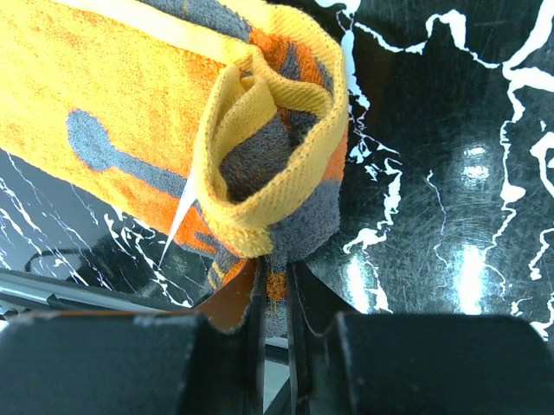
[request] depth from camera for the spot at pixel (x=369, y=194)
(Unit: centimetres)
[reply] About 13.8 centimetres
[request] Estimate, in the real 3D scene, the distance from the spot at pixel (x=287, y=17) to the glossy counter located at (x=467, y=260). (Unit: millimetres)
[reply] About 115 millimetres
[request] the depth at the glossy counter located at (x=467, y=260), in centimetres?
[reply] About 13.8 centimetres
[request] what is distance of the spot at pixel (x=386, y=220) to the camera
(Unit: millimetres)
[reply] About 142 millimetres
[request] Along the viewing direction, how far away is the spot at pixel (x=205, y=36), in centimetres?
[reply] About 12.1 centimetres
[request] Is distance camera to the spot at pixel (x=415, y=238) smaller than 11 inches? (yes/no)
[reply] Yes
